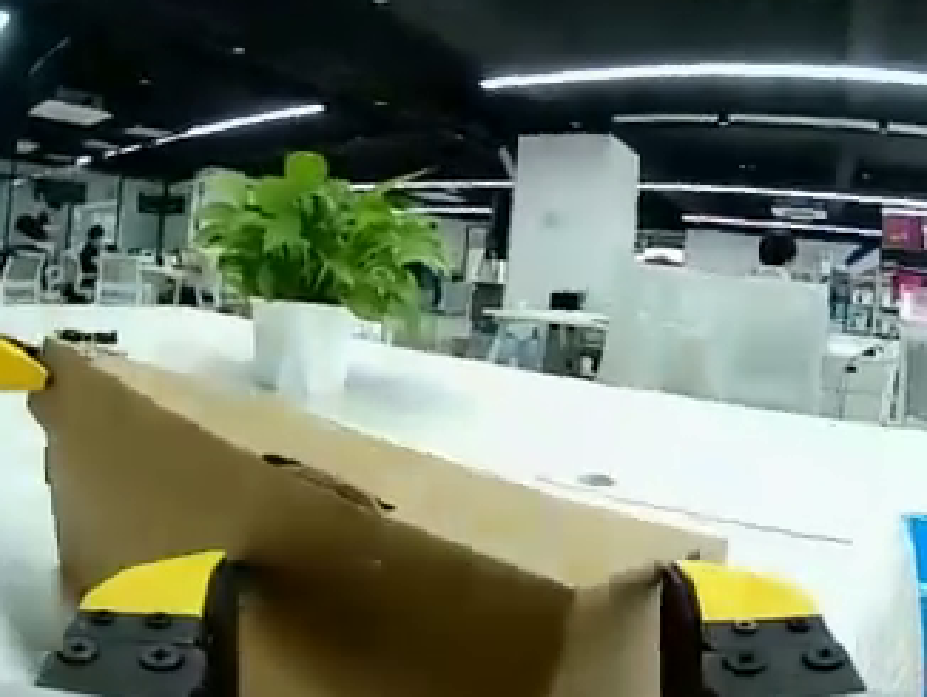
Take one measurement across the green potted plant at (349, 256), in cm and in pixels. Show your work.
Physical size ≈ 28.1 cm
Edge pixels: (248, 298), (433, 223)
Size in the image = √((433 - 248)² + (298 - 223)²) = 200 px
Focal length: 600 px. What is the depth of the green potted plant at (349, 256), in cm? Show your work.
Depth = focal length × physical size / size in the image = 600 × 28.1 / 200 = 84.3 cm
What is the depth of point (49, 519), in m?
0.322
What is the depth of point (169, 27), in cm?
360.9
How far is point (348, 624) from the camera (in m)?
0.101
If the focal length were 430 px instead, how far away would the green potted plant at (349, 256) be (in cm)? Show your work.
Depth = focal length × physical size / size in the image = 430 × 28.1 / 200 = 60.4 cm
